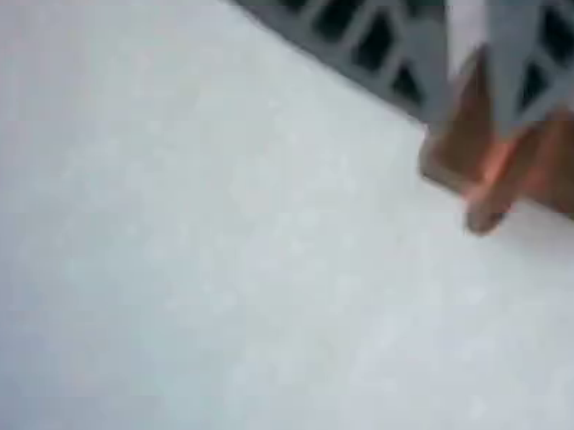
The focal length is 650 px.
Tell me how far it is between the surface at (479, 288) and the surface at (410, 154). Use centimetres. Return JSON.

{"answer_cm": 3.9}

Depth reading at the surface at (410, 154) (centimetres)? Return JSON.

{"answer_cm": 17.2}

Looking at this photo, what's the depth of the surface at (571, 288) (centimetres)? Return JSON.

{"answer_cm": 16.2}

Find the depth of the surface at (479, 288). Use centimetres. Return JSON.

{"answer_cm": 16.2}

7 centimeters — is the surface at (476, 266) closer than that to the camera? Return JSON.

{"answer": false}

